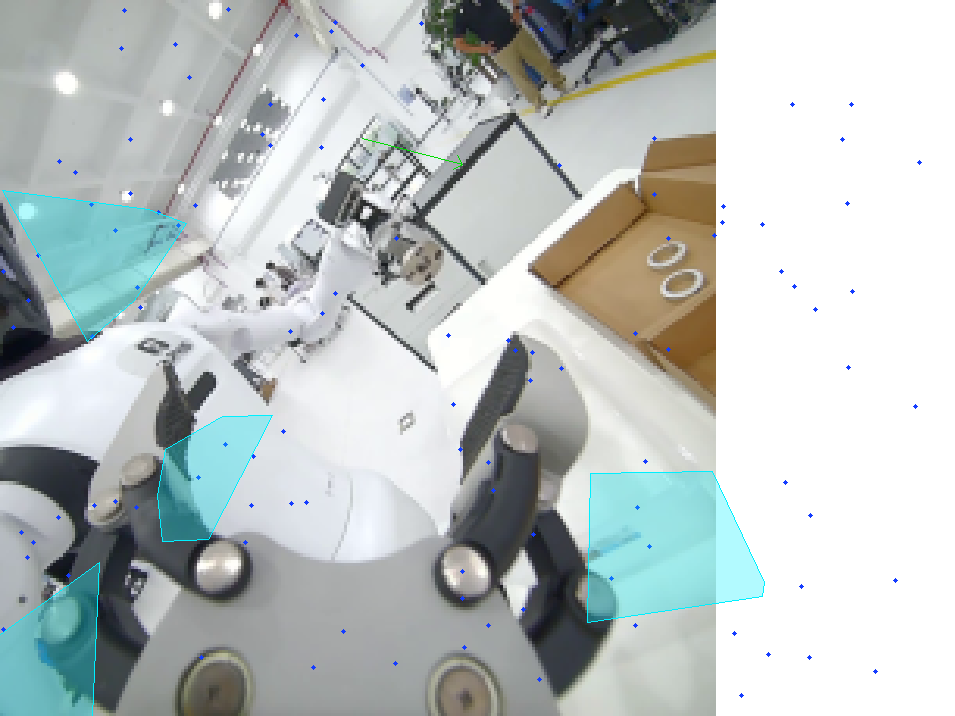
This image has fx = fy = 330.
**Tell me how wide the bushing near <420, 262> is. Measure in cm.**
5.6cm.

